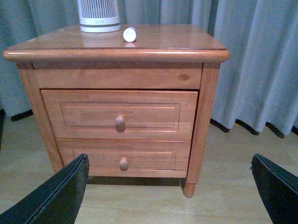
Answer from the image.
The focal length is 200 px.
Point (79, 62) or point (291, 85), which one's closer? Answer in a sentence.
From the camera's viewpoint, the closer of point (291, 85) and point (79, 62) is point (79, 62).
Please estimate how far point (176, 97) lies from the nightstand near (207, 93). Answer in a sentence.
The straight-line distance between point (176, 97) and the nightstand near (207, 93) is 74 millimeters.
Check if the nightstand near (207, 93) is closer to camera than point (137, 136). Write 1 for yes and 0 for no.
1
Is point (136, 54) nearer the camera than point (187, 101), or is it the reverse? Answer in a sentence.
Point (136, 54) and point (187, 101) differ in depth, and the closer of them is point (136, 54).
